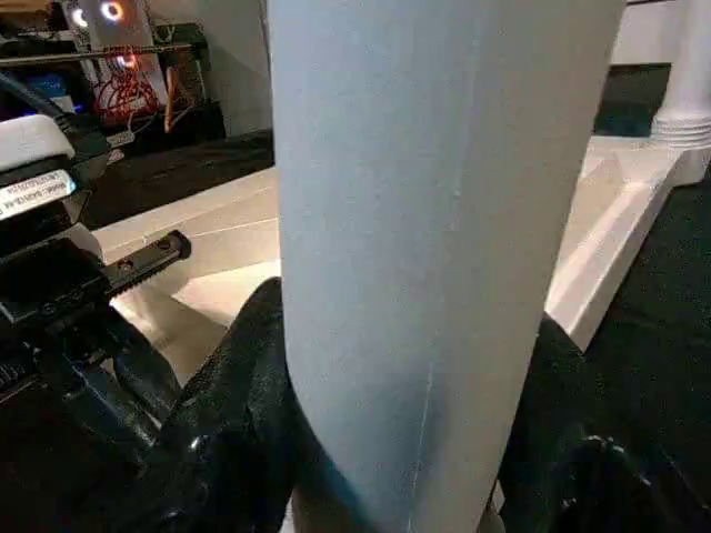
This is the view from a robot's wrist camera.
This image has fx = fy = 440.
From the lens, pixel <474, 333> is about 57 millimeters away.
Measured from the camera, the tube @ <433, 222> is 51 millimeters away.
The z-distance from the camera to pixel <421, 461> is 65 millimeters.
The estimated distance from pixel <474, 333> to the tube @ <433, 222> is 17 millimeters.
The distance from the camera to pixel <349, 363> is 61 millimeters.
The camera is separated from pixel <356, 410> by 63 millimeters.
In this image, the depth of pixel <421, 183> is roughly 49 millimeters.
